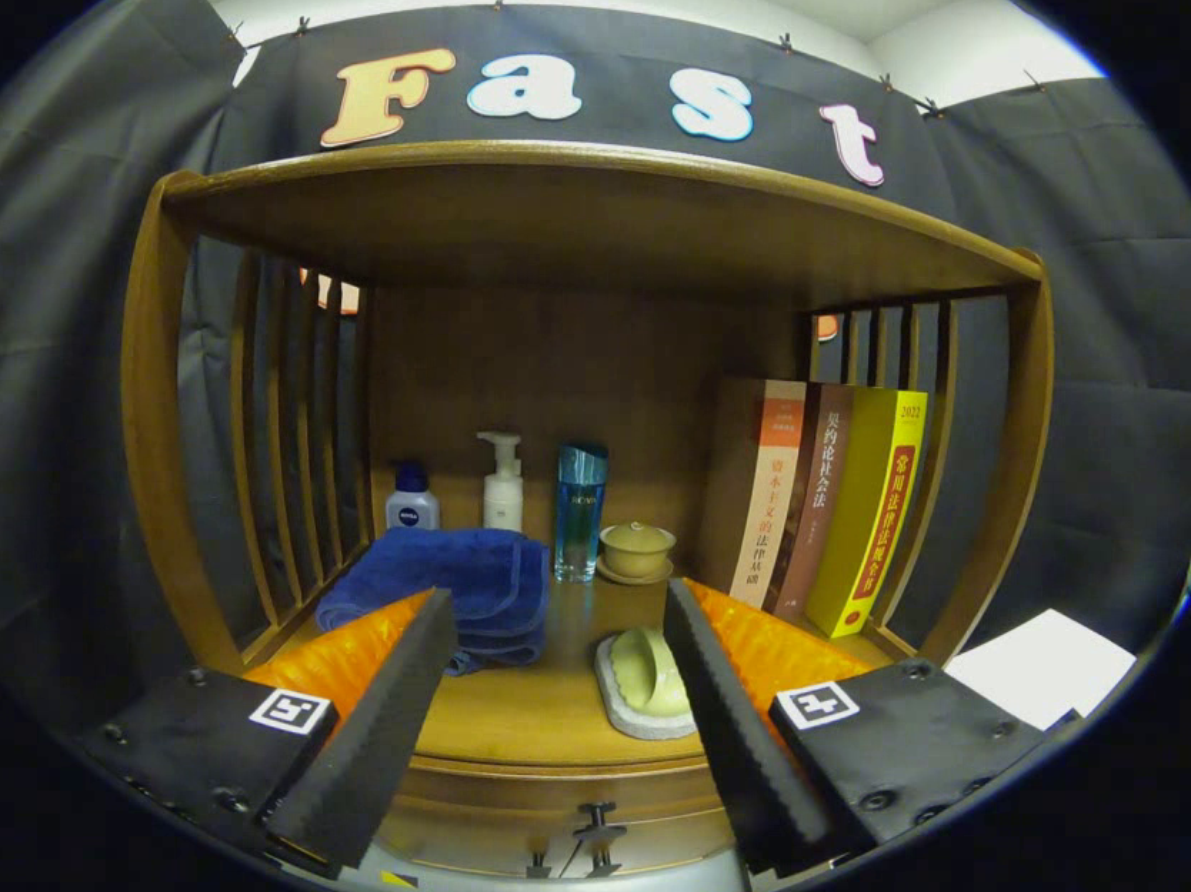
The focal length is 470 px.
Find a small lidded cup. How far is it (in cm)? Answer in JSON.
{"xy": [637, 548], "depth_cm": 46.4}
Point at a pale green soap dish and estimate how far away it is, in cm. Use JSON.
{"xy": [647, 684], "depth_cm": 26.3}
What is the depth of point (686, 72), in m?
0.747
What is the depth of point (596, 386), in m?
0.527
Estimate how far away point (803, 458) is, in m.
0.384
